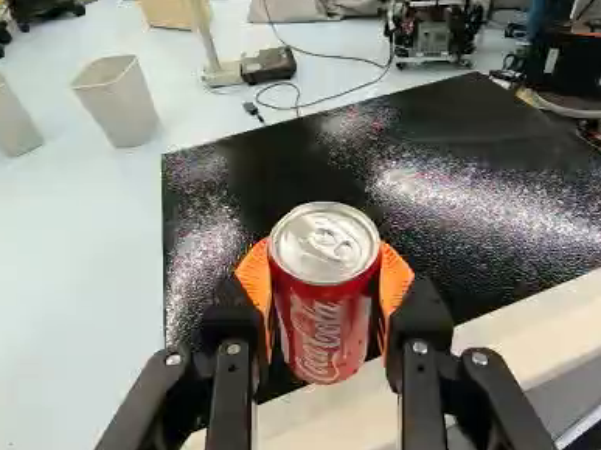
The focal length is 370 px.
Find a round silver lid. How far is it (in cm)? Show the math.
Pixel: (323, 242)
Edge pixels: (270, 243), (379, 243)
Apparent size = 379 − 270 = 109 px
Physical size ≈ 5.6 cm
Distance = focal length × physical size ÷ apparent size = 370 × 5.6 ÷ 109 = 19.0 cm
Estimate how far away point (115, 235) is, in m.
1.498
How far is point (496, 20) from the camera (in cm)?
286.2
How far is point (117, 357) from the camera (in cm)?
111.1
